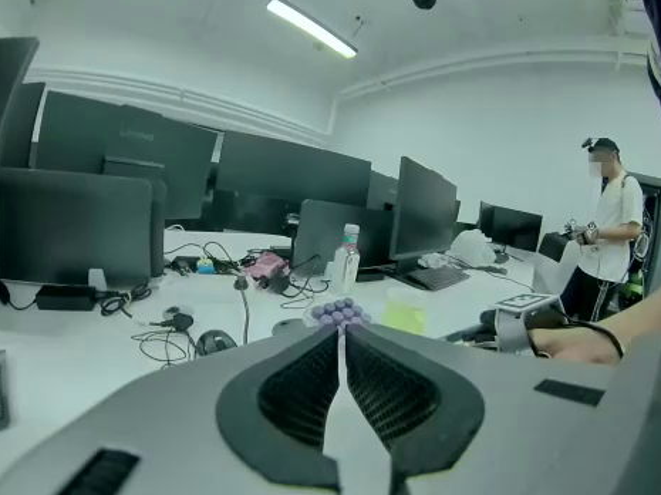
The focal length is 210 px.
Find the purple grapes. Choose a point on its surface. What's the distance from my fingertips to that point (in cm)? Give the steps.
Where the fingertips would meet: at (353, 320), depth ≈ 11.0 cm
Purple grapes: at (336, 315), depth ≈ 27.0 cm
Forward = object depth - fingertip depth = 27.0 - 11.0 = 16.0 cm
Right of the fingertips ≈ -1.1 cm
Down from the fingertips ≈ 7.0 cm
Distance = √(forward² + right² + down²) = √(16.0² + (-1.1)² + 7.0²) = 17.5 cm
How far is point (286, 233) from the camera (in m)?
0.79
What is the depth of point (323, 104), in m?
3.39
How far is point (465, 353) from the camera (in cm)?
6.8
